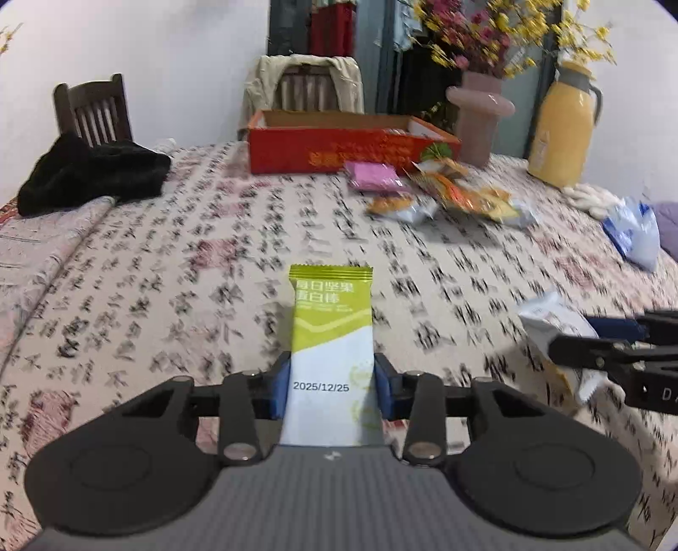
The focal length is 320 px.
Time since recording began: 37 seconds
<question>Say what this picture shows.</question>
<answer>A black gripper with blue pads holds a green-and-white packet over a table covered with a cloth printed with Chinese-style characters.</answer>
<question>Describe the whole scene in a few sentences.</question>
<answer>A gripper in the foreground holds a green-and-white wrapped bar above a table with a character-patterned cloth, while part of another black gripper is at the right near a white packet. Farther back on the table are a red box, several colorful packets, a pink vase of flowers and a yellow jug. Wooden chairs stand around the table, and a dark cloth lies at the left.</answer>
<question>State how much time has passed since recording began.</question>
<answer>37 seconds</answer>
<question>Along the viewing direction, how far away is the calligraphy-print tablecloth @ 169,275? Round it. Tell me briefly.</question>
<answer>Depth: 9 in.</answer>
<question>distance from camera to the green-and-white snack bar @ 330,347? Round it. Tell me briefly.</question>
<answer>Looks like 6 in.</answer>
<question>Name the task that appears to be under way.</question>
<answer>Gripping a packaged snack bar</answer>
